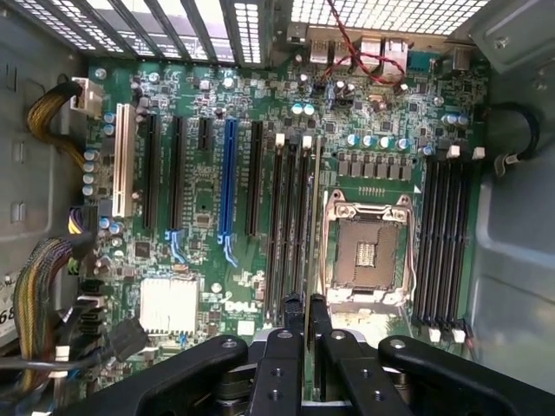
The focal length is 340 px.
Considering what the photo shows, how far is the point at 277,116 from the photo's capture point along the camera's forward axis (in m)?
0.273

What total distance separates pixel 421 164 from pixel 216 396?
0.802ft

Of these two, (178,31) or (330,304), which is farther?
(330,304)

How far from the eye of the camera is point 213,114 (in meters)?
0.271

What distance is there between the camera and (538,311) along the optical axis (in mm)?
215

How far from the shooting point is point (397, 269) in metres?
0.282

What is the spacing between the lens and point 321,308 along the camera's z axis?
14.6cm

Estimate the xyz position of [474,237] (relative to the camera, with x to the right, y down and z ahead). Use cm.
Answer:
(16.5, 2.1, 28.3)

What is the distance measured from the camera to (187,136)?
271 mm

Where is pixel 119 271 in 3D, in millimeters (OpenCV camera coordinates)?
(-128, 49, 277)

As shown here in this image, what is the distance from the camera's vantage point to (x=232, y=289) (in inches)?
11.05

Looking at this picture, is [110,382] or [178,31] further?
[110,382]

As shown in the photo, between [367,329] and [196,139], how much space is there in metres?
0.210

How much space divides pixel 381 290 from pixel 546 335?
10.9cm

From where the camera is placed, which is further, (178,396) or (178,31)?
(178,31)

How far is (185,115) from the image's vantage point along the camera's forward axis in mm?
270

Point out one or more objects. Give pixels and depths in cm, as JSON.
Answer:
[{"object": "green motherboard", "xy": [209, 173], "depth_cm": 27.4}, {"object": "finned silver heatsink", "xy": [169, 305], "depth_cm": 27.0}]
